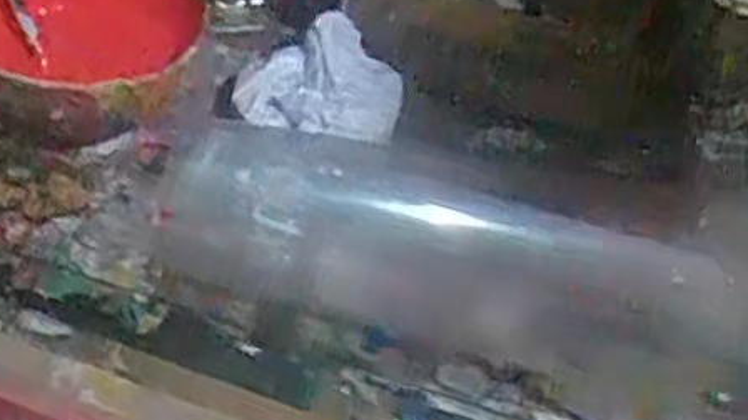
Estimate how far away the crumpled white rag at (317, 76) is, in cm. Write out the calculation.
Opposite edges: (233, 83), (403, 83)
Real size ≈ 11.5 cm
Apparent size = 403 − 233 = 170 px
Focal length ≈ 950 px
Distance = focal length × real size / apparent size = 950 × 11.5 / 170 = 64.3 cm
